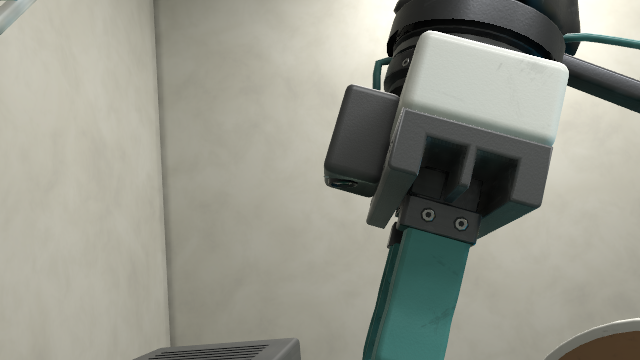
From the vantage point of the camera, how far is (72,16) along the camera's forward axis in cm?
212.5

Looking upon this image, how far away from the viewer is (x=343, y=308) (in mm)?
2697

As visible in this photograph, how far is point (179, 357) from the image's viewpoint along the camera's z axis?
39.9 cm

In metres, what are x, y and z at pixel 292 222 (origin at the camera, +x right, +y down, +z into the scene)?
(-0.131, 0.203, 2.773)

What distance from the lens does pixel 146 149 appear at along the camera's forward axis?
2.70 metres

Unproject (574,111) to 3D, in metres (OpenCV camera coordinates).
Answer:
(1.184, -0.319, 2.706)

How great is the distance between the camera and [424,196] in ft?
0.64

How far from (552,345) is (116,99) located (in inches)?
85.51

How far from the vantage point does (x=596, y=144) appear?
2677mm

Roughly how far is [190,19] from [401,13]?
291.6 centimetres

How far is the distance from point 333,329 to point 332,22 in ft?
4.87

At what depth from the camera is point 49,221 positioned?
184.2 cm

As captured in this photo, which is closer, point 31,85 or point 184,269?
point 31,85

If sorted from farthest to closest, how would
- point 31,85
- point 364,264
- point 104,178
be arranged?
point 364,264, point 104,178, point 31,85

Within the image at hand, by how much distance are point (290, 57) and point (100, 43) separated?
917mm

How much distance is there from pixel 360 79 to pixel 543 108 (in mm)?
2699

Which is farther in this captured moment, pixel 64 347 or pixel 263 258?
pixel 263 258

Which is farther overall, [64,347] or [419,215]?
[64,347]

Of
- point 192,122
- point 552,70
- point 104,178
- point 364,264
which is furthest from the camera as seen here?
point 192,122

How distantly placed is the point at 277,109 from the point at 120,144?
78.1 centimetres

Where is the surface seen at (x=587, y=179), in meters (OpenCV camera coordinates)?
(1.223, -0.002, 2.661)

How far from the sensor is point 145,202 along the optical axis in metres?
2.63

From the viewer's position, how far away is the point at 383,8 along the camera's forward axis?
286.4 centimetres
